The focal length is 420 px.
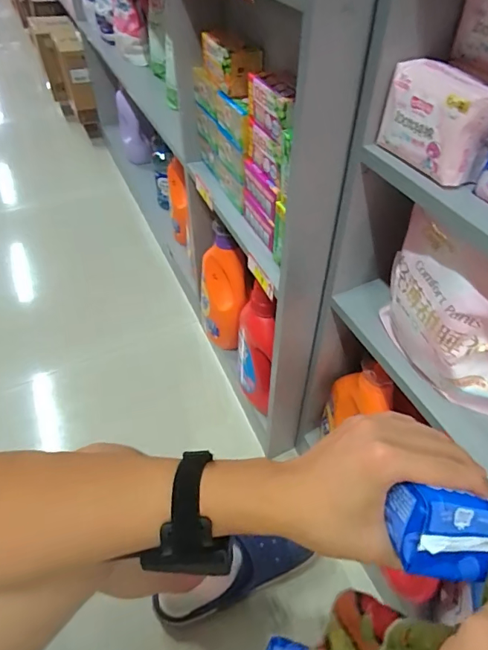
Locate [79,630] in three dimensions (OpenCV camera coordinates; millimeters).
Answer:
(-259, 489, 840)

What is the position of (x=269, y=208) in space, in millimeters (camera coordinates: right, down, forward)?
(41, -182, 625)

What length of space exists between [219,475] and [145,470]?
5.6 cm

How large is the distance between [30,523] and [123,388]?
3.537 ft

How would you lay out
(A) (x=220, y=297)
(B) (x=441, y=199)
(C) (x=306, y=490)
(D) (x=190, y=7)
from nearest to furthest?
(C) (x=306, y=490) → (B) (x=441, y=199) → (D) (x=190, y=7) → (A) (x=220, y=297)

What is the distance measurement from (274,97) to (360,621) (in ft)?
2.12

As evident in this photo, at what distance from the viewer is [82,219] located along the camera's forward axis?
1.88 meters

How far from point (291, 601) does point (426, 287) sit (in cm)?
66.1

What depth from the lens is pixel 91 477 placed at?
1.154ft

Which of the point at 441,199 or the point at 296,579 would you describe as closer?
the point at 441,199

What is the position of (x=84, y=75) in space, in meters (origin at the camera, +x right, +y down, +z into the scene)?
(-0.652, -1.040, 1.700)

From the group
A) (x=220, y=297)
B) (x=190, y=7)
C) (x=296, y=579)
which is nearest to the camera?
(x=190, y=7)

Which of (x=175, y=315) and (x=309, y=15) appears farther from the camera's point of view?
(x=175, y=315)

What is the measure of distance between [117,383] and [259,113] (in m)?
1.02

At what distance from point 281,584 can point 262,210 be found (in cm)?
67.7

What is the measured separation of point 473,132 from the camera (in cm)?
32.8

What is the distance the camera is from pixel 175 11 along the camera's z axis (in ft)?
3.20

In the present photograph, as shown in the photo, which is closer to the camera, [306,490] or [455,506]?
[455,506]

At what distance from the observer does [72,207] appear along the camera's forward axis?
6.094 ft

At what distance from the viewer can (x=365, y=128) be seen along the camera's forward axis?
418mm

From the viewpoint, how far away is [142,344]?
4.485ft

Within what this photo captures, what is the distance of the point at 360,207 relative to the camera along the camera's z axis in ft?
1.62

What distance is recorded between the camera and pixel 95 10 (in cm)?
137.9
